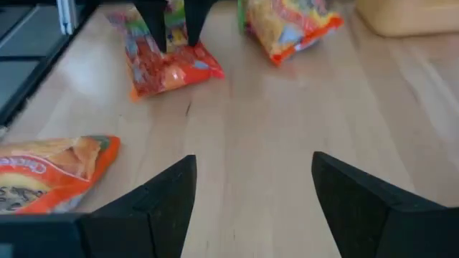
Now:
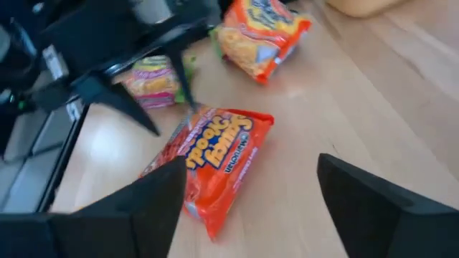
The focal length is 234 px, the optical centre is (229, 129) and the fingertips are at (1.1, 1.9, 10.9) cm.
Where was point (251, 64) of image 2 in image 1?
[272, 41]
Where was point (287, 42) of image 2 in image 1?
[313, 33]
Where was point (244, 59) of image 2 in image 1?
[267, 33]
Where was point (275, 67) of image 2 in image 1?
[293, 52]
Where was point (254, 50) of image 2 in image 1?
[280, 29]
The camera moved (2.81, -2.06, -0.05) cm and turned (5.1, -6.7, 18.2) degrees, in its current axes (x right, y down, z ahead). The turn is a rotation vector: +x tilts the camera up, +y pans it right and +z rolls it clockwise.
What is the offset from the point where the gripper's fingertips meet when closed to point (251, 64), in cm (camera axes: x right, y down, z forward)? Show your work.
In image 1: (272, 41)
Lens distortion: small
Without the rotation = (272, 41) rotated by (-5.1, 6.7, -18.2) degrees = (272, 49)
Disparity in x = 272 - 251 = 21 px
Pixels from centre = 272 - 229 = 43 px
Depth = (focal length · move right - pixels from centre · move ahead) / disparity = (234 · 2.81 - 43 · (-0.05)) / 21 = (657.54 - (-2.15)) / 21 = 659.69 / 21 = 31.4 cm
Right of the camera = (x - centre x) · depth / focal length = (251 - 229) · 31.4 / 234 = 3.0 cm
Down from the camera = (y - centre y) · depth / focal length = (64 - 129) · 31.4 / 234 = -8.7 cm
From the fingertips = (right, down, depth) - fingertips = (3.0, -8.7, 31.4) - (1.1, 1.9, 10.9) = (1.9, -10.6, 20.5) cm
Between the fingers? no
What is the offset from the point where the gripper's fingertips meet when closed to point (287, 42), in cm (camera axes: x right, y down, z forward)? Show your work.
In image 1: (313, 33)
Lens distortion: small
Without the rotation = (313, 33) rotated by (-5.1, 6.7, -18.2) degrees = (309, 27)
Disparity in x = 309 - 287 = 22 px
Pixels from centre = 309 - 229 = 80 px
Depth = (focal length · move right - pixels from centre · move ahead) / disparity = (234 · 2.81 - 80 · (-0.05)) / 22 = (657.54 - (-4)) / 22 = 661.54 / 22 = 30.1 cm
Right of the camera = (x - centre x) · depth / focal length = (287 - 229) · 30.1 / 234 = 7.5 cm
Down from the camera = (y - centre y) · depth / focal length = (42 - 129) · 30.1 / 234 = -11.2 cm
From the fingertips = (right, down, depth) - fingertips = (7.5, -11.2, 30.1) - (1.1, 1.9, 10.9) = (6.4, -13.1, 19.2) cm
Between the fingers? no
